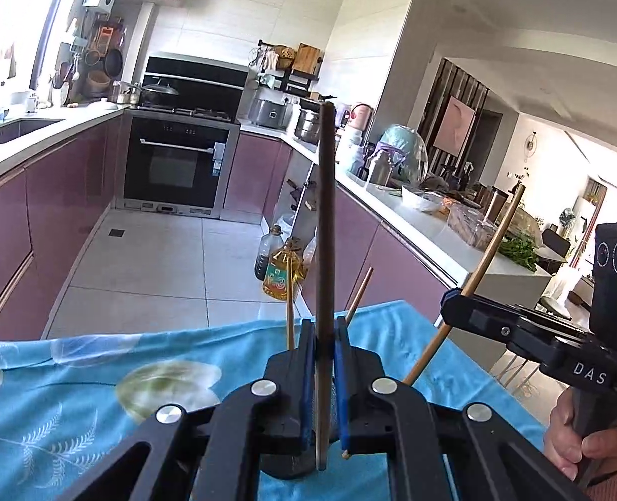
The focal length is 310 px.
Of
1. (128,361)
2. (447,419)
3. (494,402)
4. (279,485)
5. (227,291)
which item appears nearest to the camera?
(447,419)

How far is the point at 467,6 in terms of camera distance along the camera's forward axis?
1751 mm

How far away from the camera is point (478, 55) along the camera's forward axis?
2.40 meters

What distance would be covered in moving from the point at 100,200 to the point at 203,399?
2.06 metres

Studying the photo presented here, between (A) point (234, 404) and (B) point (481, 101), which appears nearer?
(A) point (234, 404)

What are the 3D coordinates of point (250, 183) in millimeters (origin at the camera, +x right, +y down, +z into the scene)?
(-469, -540, 2422)

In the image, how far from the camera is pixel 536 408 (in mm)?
1453

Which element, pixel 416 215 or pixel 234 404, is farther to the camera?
pixel 416 215

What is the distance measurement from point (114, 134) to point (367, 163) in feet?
5.70

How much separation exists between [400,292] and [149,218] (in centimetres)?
199.1

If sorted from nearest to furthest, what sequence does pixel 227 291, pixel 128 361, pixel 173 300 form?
pixel 128 361, pixel 173 300, pixel 227 291

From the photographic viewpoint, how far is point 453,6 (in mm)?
1857

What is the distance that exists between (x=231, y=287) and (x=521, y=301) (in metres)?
1.49

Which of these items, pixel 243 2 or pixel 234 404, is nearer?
pixel 234 404

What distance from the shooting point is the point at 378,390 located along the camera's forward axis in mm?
77

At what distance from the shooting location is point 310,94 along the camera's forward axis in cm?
261.0

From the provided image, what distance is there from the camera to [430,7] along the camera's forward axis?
1.41 metres

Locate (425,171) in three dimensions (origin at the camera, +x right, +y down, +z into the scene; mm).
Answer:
(703, -477, 1717)

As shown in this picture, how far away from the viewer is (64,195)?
1085 millimetres

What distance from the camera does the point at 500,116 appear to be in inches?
146.64

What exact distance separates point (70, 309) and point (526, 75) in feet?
14.93

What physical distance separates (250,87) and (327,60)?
0.75 m

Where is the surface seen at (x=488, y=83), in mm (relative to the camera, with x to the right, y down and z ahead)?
(2486, -2342, 3306)
